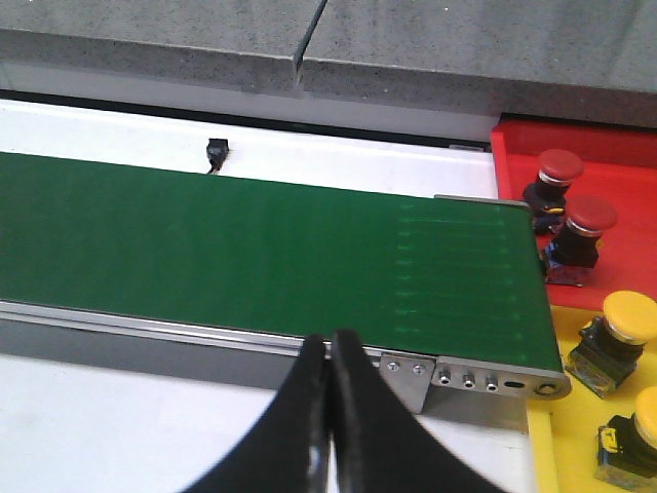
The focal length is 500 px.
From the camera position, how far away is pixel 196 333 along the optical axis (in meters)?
0.326

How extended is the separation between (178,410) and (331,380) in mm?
303

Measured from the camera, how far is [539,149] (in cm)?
55.5

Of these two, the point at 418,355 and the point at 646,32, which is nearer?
the point at 418,355

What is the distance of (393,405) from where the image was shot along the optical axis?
81 millimetres

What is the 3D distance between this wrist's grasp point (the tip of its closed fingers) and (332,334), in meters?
0.206

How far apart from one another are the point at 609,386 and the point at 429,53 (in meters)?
0.356

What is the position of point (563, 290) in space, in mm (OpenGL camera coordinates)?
(201, -47, -430)

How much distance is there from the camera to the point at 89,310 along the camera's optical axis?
1.083ft

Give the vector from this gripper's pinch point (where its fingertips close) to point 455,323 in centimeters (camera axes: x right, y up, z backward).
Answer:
(8.1, -2.5, -21.0)

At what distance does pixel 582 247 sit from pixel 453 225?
0.107 meters

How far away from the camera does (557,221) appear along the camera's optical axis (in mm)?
456

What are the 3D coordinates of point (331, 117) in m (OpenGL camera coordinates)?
(0.007, 0.134, -0.580)

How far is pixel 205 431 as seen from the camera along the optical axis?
0.347 metres

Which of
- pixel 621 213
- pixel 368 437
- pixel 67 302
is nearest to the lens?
pixel 368 437

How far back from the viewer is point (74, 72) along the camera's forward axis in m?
0.593

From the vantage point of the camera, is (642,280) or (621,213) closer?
(642,280)

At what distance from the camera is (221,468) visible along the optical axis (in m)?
0.066

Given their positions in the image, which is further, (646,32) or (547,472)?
(646,32)

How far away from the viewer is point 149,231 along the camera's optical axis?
38.1 cm

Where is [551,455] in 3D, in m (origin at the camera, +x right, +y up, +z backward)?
(0.137, -0.134, -0.309)

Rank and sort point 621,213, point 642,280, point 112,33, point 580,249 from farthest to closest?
point 112,33 > point 621,213 > point 642,280 > point 580,249

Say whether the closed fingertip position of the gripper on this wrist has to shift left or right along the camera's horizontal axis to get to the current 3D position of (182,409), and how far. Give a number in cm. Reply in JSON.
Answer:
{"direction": "left", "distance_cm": 10.4}

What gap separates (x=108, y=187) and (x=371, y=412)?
0.391 m

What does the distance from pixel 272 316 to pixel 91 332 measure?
0.123 m

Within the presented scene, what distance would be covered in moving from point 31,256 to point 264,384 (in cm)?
19.0

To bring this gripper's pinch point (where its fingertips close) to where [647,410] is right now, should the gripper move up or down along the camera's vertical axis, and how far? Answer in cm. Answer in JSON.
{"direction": "down", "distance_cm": 6.4}
